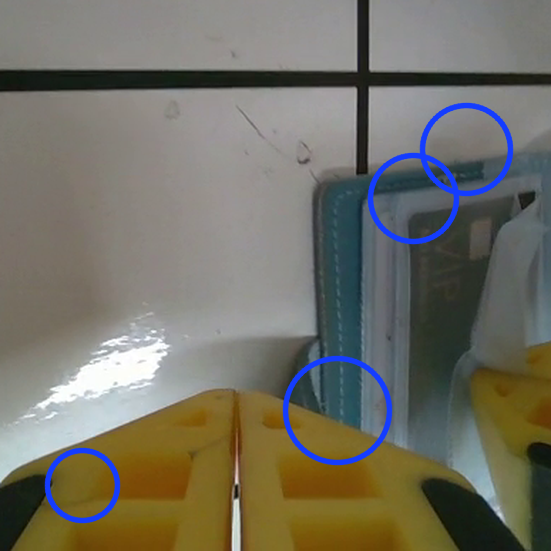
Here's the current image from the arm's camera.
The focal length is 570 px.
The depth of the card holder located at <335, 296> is 144 mm.
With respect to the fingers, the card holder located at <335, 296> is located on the right.
